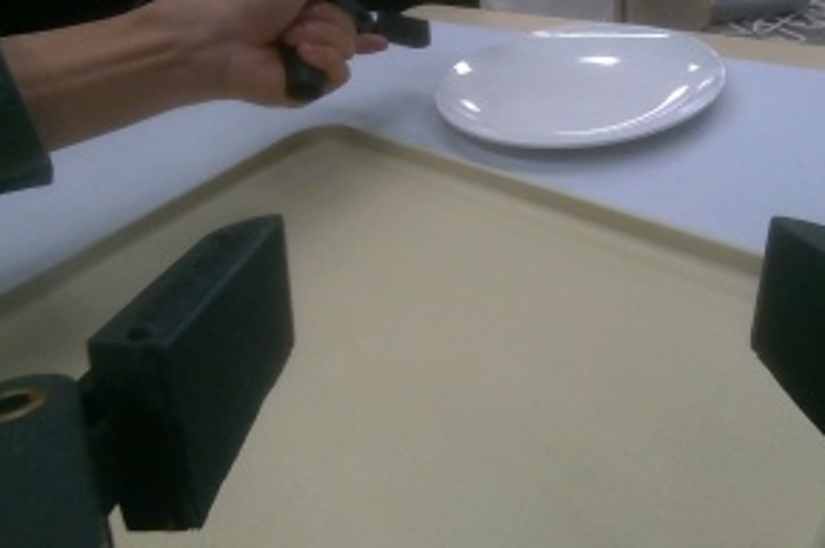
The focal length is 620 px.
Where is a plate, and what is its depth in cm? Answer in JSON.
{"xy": [580, 84], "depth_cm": 45.6}
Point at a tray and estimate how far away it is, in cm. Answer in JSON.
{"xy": [526, 398], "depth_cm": 24.5}
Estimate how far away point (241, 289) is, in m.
0.08
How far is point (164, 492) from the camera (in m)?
0.07
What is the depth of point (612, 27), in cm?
51.2
